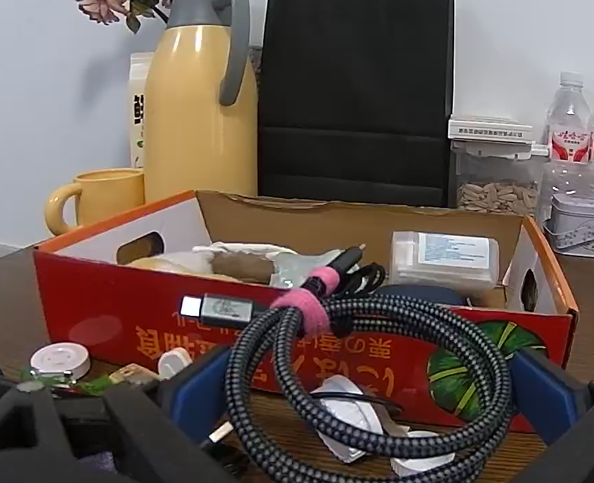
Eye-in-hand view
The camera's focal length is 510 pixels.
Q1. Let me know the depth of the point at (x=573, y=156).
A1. 23 in.

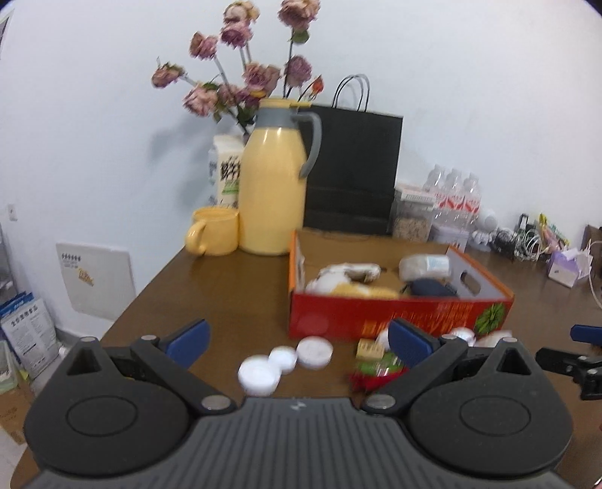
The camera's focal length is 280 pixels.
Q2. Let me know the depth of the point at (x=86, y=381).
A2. 2 in.

